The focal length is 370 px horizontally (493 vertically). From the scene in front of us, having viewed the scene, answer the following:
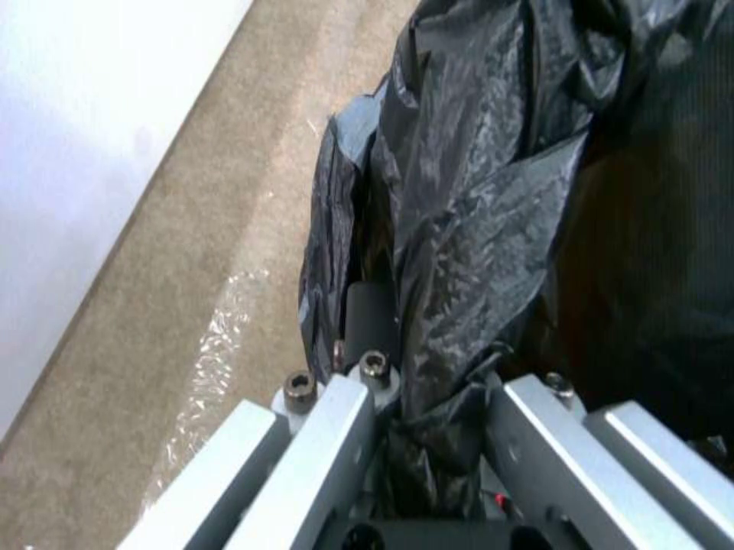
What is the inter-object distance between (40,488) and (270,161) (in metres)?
0.408

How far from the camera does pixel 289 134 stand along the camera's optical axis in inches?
24.64

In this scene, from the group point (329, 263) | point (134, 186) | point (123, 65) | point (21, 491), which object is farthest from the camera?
point (134, 186)

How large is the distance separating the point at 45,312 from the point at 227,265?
0.192 metres

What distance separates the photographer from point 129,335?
0.439 meters

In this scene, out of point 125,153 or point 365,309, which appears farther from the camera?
point 125,153

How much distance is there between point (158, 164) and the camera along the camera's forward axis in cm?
52.6

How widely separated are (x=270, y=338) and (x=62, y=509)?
235mm

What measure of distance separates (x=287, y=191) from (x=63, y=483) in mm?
372

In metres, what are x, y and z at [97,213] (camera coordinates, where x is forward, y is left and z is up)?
(0.427, 0.311, 0.053)

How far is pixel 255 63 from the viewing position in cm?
68.7

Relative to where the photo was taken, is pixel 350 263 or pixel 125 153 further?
pixel 125 153

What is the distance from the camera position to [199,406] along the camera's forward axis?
421mm

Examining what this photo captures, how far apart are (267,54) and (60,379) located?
521 millimetres

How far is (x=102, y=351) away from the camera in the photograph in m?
0.426

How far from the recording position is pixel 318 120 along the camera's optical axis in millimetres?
651

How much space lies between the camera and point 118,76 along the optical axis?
424 millimetres

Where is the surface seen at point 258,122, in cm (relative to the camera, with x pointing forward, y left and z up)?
(62.5, 18.1, 19.2)

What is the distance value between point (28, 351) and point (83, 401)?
63 mm

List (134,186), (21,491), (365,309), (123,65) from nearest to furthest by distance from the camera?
(365,309), (21,491), (123,65), (134,186)

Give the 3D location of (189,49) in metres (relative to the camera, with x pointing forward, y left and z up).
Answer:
(0.557, 0.266, 0.255)

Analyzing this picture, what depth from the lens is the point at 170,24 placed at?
500 mm

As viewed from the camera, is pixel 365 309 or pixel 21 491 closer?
pixel 365 309
